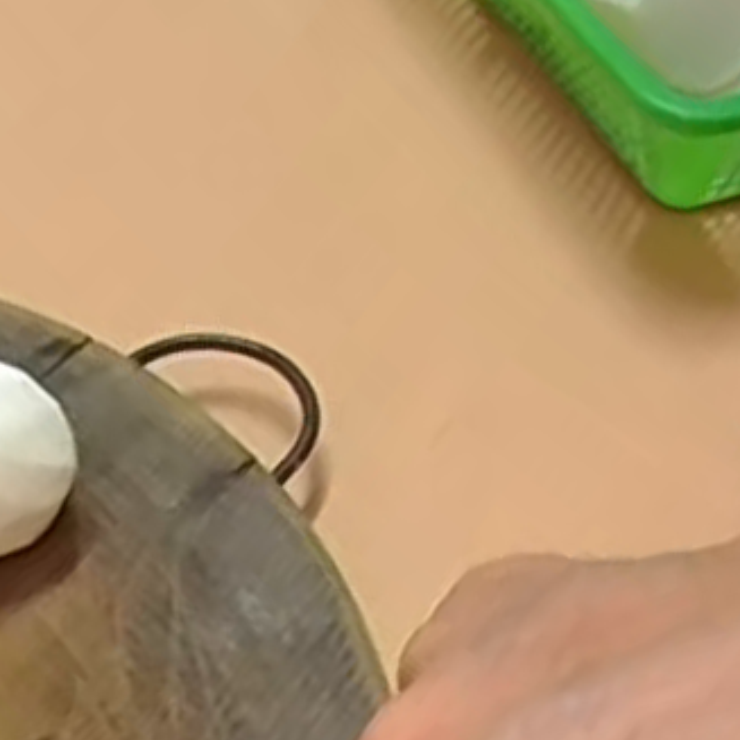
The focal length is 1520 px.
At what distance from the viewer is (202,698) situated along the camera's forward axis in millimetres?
343

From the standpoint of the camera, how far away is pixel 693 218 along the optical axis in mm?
524

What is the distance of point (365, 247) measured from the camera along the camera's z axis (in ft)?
1.68

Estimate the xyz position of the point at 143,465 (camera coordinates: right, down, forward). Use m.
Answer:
(-0.056, 0.024, 0.388)

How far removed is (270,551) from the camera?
0.37 meters

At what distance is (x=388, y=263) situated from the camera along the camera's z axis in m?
0.51

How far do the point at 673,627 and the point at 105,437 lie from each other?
0.21 m

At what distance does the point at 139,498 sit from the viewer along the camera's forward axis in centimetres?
38.1

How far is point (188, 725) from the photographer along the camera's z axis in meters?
0.34

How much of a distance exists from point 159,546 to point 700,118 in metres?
0.21

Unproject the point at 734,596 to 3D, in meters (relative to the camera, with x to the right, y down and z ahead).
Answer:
(0.052, 0.032, 0.215)

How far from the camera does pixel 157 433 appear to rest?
15.59 inches

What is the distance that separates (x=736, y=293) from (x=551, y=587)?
0.29 metres

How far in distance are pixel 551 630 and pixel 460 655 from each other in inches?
0.53

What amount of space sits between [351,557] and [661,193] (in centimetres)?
17.0

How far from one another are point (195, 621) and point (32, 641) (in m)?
0.04

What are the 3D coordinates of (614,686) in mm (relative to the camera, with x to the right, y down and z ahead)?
(33, 43, 204)

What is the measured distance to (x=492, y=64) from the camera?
584 millimetres
